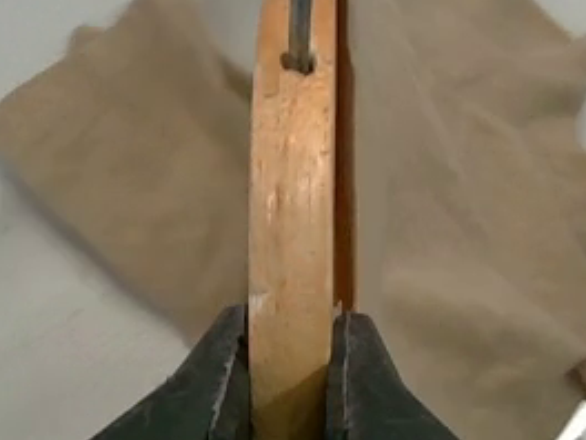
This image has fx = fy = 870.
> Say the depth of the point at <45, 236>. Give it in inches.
17.7 inches
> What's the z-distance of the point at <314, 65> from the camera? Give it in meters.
0.121 meters
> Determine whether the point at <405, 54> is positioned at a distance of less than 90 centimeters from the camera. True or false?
true
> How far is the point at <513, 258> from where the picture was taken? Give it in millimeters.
455 millimeters
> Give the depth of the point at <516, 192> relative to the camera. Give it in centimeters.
46.6 centimeters
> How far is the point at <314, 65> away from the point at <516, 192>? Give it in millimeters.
364 millimeters
